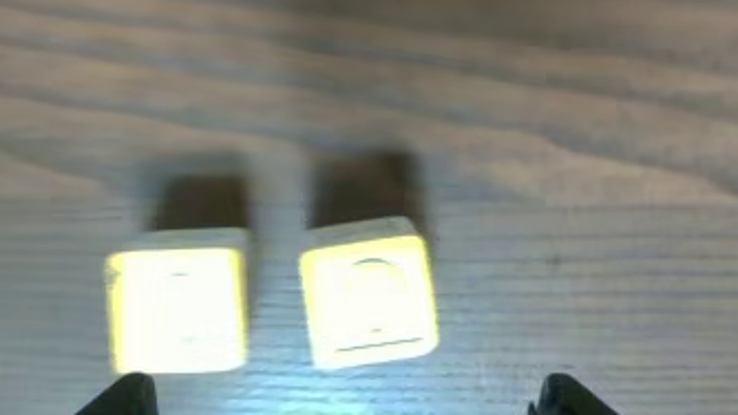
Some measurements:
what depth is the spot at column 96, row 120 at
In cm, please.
19.5
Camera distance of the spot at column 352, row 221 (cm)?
20.4
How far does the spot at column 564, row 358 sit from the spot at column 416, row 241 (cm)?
6.9
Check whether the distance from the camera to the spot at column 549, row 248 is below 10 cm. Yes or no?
No
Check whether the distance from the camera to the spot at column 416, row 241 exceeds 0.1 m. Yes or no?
Yes
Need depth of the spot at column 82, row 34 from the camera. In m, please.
0.192
